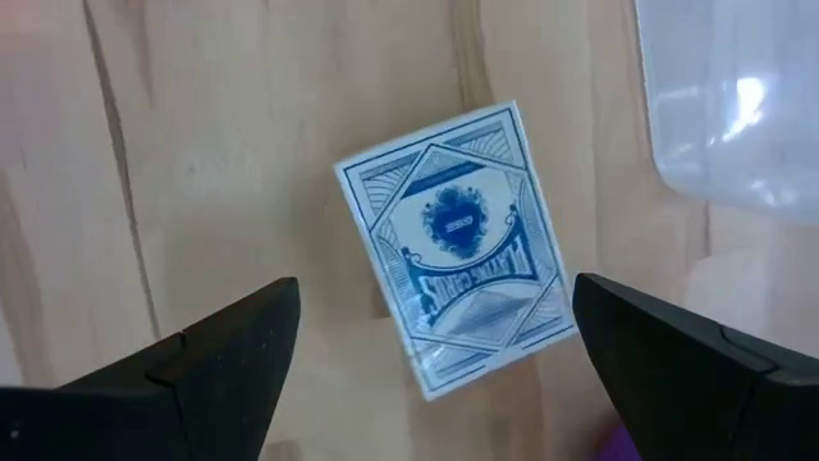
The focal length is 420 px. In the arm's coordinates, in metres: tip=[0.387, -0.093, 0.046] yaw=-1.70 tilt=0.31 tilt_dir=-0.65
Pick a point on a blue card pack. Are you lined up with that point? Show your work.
Blue card pack: pixel (457, 251)
Where the gripper would land: (421, 272)
Error right in the picture ≈ 0.013 m
Error up in the picture ≈ 0.007 m
Picture right, in the arm's axes = (cos(yaw), sin(yaw)) = (cos(-1.70), sin(-1.70)) = (-0.129, -0.992)
Picture up, in the arm's axes = (-sin(yaw), cos(yaw)) = (0.992, -0.129)
Move = error right · picture right + error up · picture up = 0.013 · (-0.129, -0.992) + 0.007 · (0.992, -0.129) = (0.005, -0.014) m
Goal = tip + move = (0.387, -0.093) + (0.005, -0.014) = (0.392, -0.107) m
Length of the move = √(0.005² + (-0.014)²) = 0.015 m
Lined up (within 0.02 m)? 0.015 < 0.02, so yes
